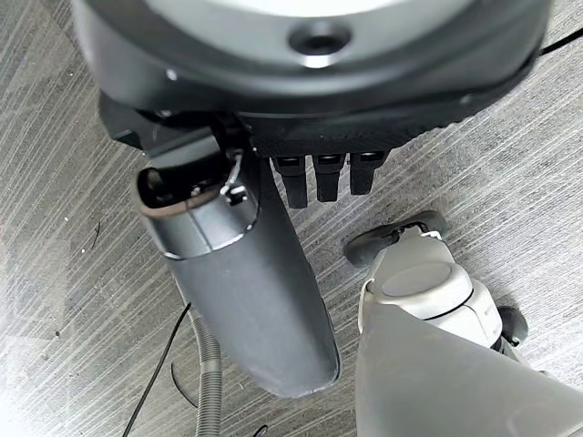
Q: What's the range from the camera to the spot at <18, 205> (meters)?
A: Maybe 0.838 meters.
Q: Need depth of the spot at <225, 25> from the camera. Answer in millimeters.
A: Looks like 43 millimeters.
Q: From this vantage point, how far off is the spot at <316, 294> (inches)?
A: Estimated at 4.0 inches.
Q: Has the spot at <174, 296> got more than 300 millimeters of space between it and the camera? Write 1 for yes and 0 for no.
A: 1
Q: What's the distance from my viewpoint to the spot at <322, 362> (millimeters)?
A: 105 millimeters, roughly.
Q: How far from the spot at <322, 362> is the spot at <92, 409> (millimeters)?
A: 1177 millimeters or so.
